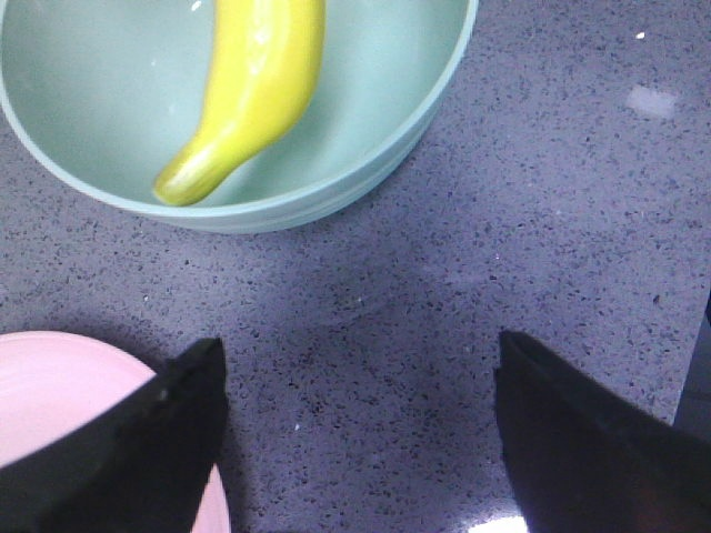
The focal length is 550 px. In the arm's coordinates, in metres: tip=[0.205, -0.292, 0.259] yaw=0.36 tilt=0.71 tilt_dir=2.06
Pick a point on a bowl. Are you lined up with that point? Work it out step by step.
Bowl: pixel (104, 74)
Spot straight below the gripper: (376, 421)
Offset right in the image: about -0.128 m
Offset up in the image: about 0.150 m
Image right, in the arm's axes = (cos(yaw), sin(yaw)) = (cos(0.36), sin(0.36)) = (0.936, 0.352)
Image up, in the arm's axes = (-sin(yaw), cos(yaw)) = (-0.352, 0.936)
Move = offset right * image right + offset up * image up = -0.128 * (0.936, 0.352) + 0.150 * (-0.352, 0.936) = (-0.173, 0.095) m
Goal = tip + move = (0.205, -0.292) + (-0.173, 0.095) = (0.032, -0.197) m
Distance to move = sqrt((-0.173)^2 + 0.095^2) = 0.197 m
Lined up (within 0.02 m)? 0.197 >= 0.02, so no
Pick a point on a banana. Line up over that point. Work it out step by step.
Banana: pixel (268, 41)
Spot straight below the gripper: (376, 421)
Offset right in the image: about -0.039 m
Offset up in the image: about 0.131 m
Image right, in the arm's axes = (cos(yaw), sin(yaw)) = (cos(0.36), sin(0.36)) = (0.936, 0.352)
Image up, in the arm's axes = (-sin(yaw), cos(yaw)) = (-0.352, 0.936)
Move = offset right * image right + offset up * image up = -0.039 * (0.936, 0.352) + 0.131 * (-0.352, 0.936) = (-0.083, 0.109) m
Goal = tip + move = (0.205, -0.292) + (-0.083, 0.109) = (0.122, -0.183) m
Distance to move = sqrt((-0.083)^2 + 0.109^2) = 0.137 m
Lined up before moving (within 0.02 m)? 0.137 >= 0.02, so no
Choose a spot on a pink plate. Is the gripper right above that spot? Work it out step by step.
Pink plate: pixel (60, 378)
Spot straight below the gripper: (376, 421)
Offset right in the image: about -0.146 m
Offset up in the image: about 0.015 m
Image right, in the arm's axes = (cos(yaw), sin(yaw)) = (cos(0.36), sin(0.36)) = (0.936, 0.352)
Image up, in the arm's axes = (-sin(yaw), cos(yaw)) = (-0.352, 0.936)
Move = offset right * image right + offset up * image up = -0.146 * (0.936, 0.352) + 0.015 * (-0.352, 0.936) = (-0.142, -0.037) m
Goal = tip + move = (0.205, -0.292) + (-0.142, -0.037) = (0.063, -0.329) m
Distance to move = sqrt((-0.142)^2 + (-0.037)^2) = 0.147 m
Lined up (within 0.02 m)? 0.147 >= 0.02, so no
